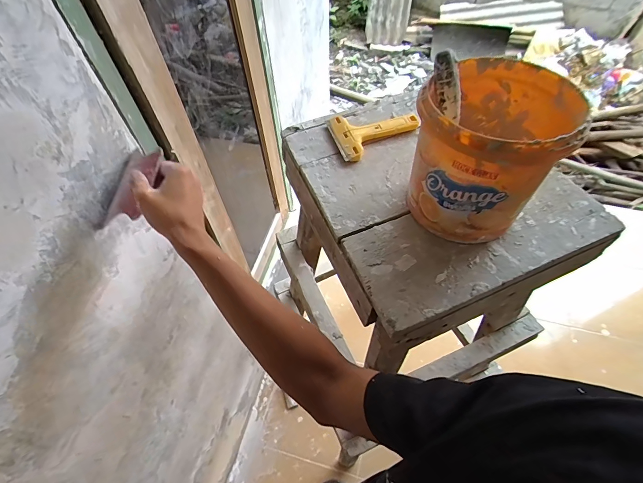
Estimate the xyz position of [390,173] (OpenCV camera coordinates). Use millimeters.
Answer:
(105, -102, 523)

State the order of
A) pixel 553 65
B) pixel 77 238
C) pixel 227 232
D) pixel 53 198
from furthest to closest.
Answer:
pixel 553 65 → pixel 227 232 → pixel 77 238 → pixel 53 198

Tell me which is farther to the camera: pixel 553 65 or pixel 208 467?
pixel 553 65

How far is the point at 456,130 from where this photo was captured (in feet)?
1.09

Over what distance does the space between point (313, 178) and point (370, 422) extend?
33.6cm

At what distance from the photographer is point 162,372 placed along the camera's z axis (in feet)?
2.27

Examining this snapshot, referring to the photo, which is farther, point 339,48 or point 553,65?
point 339,48

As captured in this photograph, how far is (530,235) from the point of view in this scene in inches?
17.62

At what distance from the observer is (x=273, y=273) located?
1.26 metres

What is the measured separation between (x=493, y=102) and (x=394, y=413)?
381 mm

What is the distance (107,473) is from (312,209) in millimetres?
570

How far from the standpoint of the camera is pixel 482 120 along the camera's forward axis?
45.5 centimetres

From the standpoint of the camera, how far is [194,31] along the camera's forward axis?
569 mm

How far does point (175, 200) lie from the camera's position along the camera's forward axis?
39.6cm

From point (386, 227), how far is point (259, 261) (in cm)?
69.5

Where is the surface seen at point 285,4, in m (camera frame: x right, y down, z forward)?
(-0.089, -0.590, 0.861)

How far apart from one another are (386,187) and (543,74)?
0.726 ft

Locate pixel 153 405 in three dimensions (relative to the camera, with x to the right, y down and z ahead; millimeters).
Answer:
(-333, 325, 688)

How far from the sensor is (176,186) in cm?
40.3

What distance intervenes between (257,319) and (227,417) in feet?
2.88

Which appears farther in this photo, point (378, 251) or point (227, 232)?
point (227, 232)

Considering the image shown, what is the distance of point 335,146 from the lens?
0.55 metres

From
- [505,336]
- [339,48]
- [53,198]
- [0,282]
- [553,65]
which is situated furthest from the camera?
[339,48]
